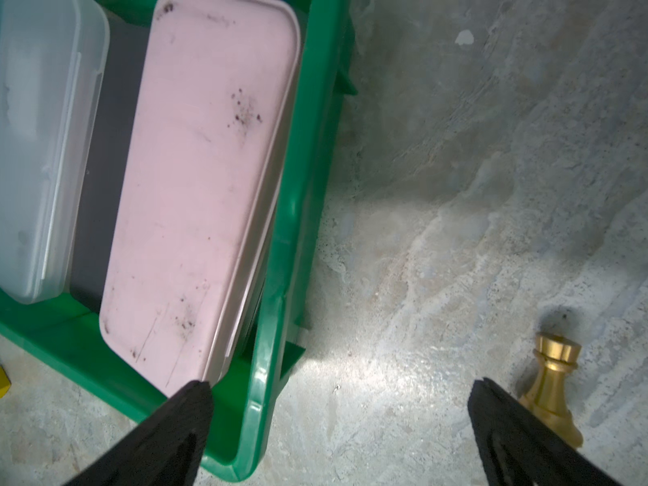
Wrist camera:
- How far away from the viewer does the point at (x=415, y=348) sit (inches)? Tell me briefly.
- The point at (x=415, y=348) has a depth from the camera of 6.4 in.
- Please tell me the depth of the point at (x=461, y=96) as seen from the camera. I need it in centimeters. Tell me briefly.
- The distance between the lens and the point at (x=461, y=96) is 13.8 cm.
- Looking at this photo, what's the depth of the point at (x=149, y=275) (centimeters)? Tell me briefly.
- The point at (x=149, y=275) appears at a camera distance of 16.4 cm.
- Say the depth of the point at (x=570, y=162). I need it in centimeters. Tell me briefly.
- From the viewpoint of this photo, the point at (x=570, y=162) is 12.6 cm away.
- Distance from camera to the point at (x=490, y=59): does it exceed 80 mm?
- Yes.
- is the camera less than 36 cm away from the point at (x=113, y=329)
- Yes.
